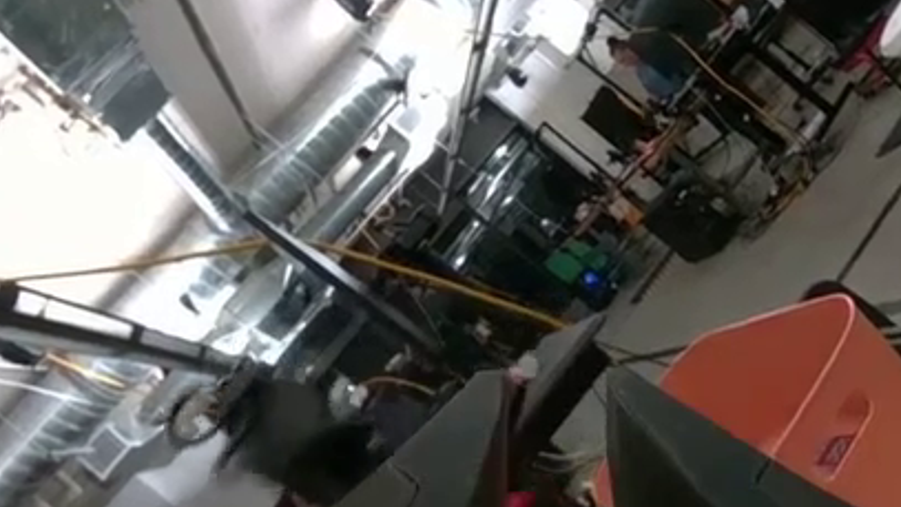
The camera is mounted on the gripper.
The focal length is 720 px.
Q: In this wrist-cam shot, is the orange basket at pixel column 866, row 457 on the left or the right side of the fingers? Use a full sentence.
A: The orange basket at pixel column 866, row 457 is positioned to the gripper's right.
Q: how much further forward from the fingertips to the orange basket at pixel column 866, row 457
Use a full sentence.
A: Along the tool axis, the orange basket at pixel column 866, row 457 sits beyond the tool tip by 26.1 centimetres.
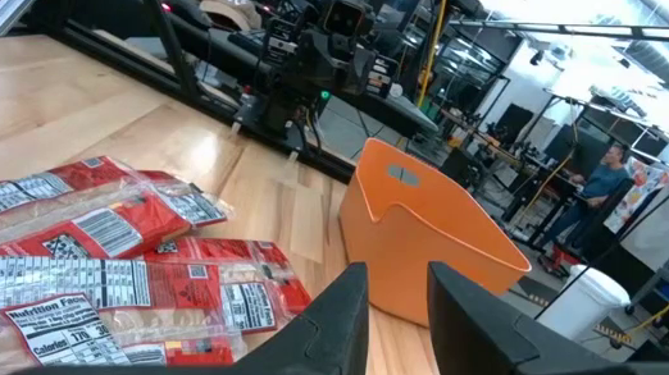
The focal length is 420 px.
Q: In this wrist-cam shot, is the orange basket at pixel column 414, row 222 on the left or the right side of the fingers? Use a full sentence.
A: The orange basket at pixel column 414, row 222 is positioned to the gripper's right.
Q: how much further forward from the fingertips to the orange basket at pixel column 414, row 222
Use a full sentence.
A: Along the tool axis, the orange basket at pixel column 414, row 222 sits beyond the tool tip by 28.5 centimetres.
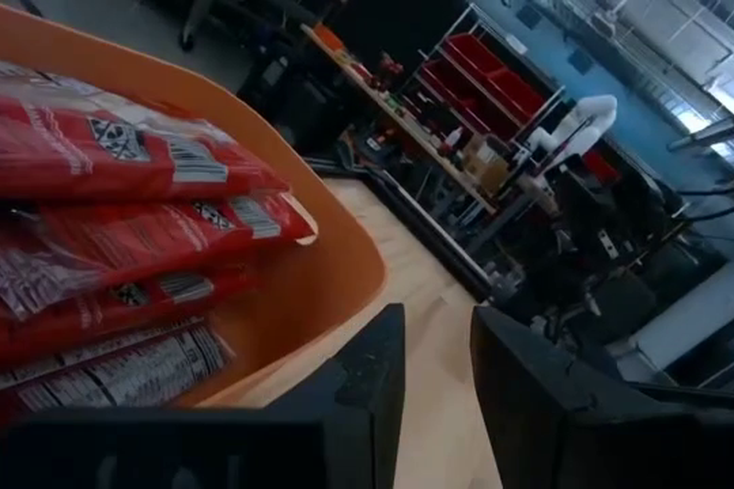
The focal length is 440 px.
Q: In this wrist-cam shot, is the red popcorn bag at pixel column 71, row 250 on the left or the right side of the fingers? Use a full sentence.
A: The red popcorn bag at pixel column 71, row 250 is positioned to the gripper's left.
Q: how much further forward from the fingertips to the red popcorn bag at pixel column 71, row 250
Use a full sentence.
A: Along the tool axis, the red popcorn bag at pixel column 71, row 250 sits beyond the tool tip by 2.9 centimetres.
